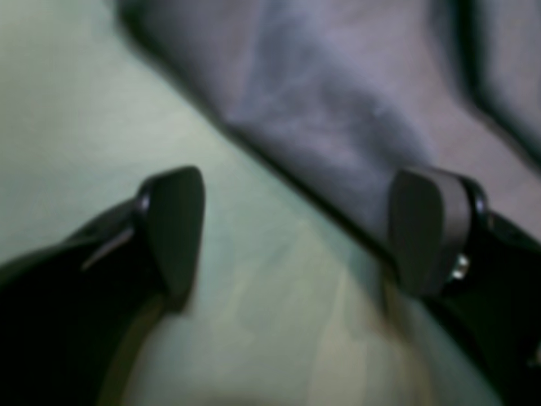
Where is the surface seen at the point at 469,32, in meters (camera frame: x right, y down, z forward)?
(0.102, -0.088, 0.148)

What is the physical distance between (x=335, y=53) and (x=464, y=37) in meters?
0.073

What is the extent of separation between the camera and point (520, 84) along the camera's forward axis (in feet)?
0.491

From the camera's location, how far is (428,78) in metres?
0.142

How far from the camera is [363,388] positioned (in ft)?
0.360

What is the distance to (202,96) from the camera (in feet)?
0.393

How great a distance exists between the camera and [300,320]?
111 mm

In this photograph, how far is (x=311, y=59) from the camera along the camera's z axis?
0.131 meters

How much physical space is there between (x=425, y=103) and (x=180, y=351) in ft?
0.479

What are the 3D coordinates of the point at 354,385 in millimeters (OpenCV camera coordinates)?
(31, 68, 109)

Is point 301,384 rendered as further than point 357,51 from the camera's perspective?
No

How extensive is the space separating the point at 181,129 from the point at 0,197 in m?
0.058

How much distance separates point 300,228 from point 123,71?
0.279 ft

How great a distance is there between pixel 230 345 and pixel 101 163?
2.98 inches

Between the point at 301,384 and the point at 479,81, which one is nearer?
the point at 301,384

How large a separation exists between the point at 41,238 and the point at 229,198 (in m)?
0.058

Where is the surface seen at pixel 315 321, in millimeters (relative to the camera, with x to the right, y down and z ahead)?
(17, 44, 111)

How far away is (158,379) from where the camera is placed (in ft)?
0.335

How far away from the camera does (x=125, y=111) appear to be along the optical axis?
113mm

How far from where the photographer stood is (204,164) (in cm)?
11.6

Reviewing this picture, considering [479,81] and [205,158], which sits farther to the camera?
[479,81]
